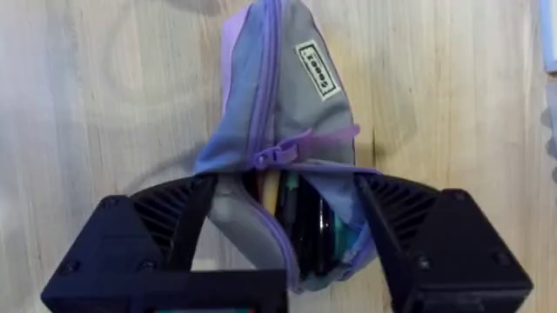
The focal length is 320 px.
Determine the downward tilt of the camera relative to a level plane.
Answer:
approximately 84°
